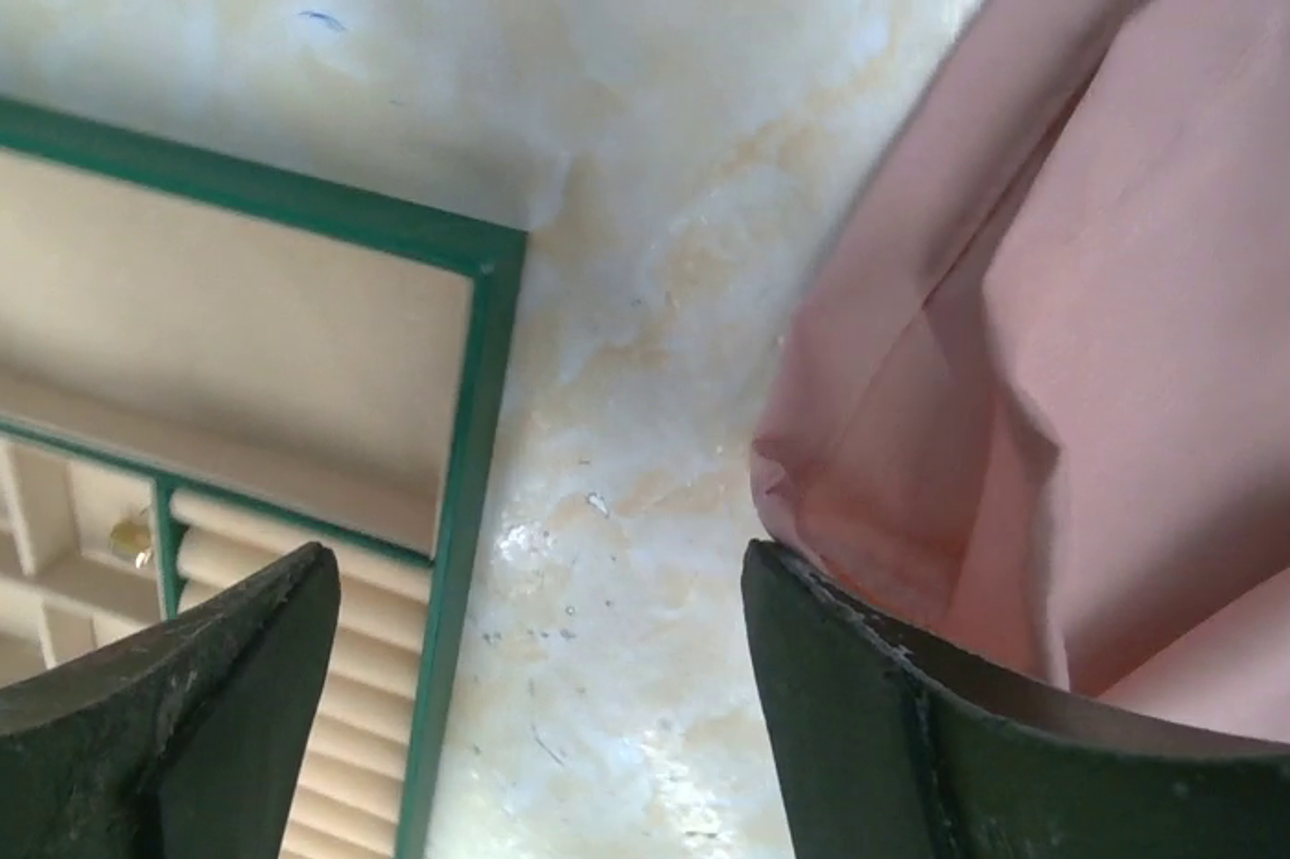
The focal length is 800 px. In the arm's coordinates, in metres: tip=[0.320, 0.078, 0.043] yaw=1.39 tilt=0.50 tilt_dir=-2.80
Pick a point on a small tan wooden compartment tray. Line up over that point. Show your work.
Small tan wooden compartment tray: at (161, 340)
Spot straight below the gripper: (579, 481)
Error right in the image ≈ -0.100 m
Error up in the image ≈ 0.024 m
Image right, in the arm's axes = (cos(yaw), sin(yaw)) = (cos(1.39), sin(1.39)) = (0.180, 0.984)
Image up, in the arm's axes = (-sin(yaw), cos(yaw)) = (-0.984, 0.180)
Move = error right · image right + error up · image up = -0.100 · (0.180, 0.984) + 0.024 · (-0.984, 0.180) = (-0.042, -0.094) m
New position = tip + move = (0.320, 0.078) + (-0.042, -0.094) = (0.278, -0.016) m
Distance to move = √((-0.042)² + (-0.094)²) = 0.103 m
Lined up already (within 0.02 m)? 0.103 ≥ 0.02, so no
